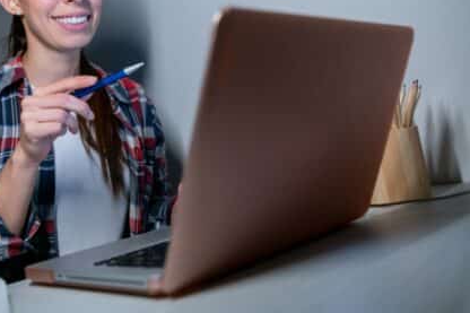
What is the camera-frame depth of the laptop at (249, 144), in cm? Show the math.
Edge pixels: (29, 277), (411, 30)
Actual size parallel to the image plane ~ 43.1 cm
Size in pixels = sqrt((411 - 29)**2 + (277 - 30)**2) = 455 px
Focal length ~ 700 px
Depth = focal length * actual size / size in pixels = 700 * 43.1 / 455 = 66.3 cm
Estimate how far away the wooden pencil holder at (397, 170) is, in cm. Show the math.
Edge pixels: (395, 125), (395, 203)
Actual size parallel to the image plane ~ 12.6 cm
Size in pixels = 203 - 125 = 78 px
Depth = focal length * actual size / size in pixels = 700 * 12.6 / 78 = 113.1 cm
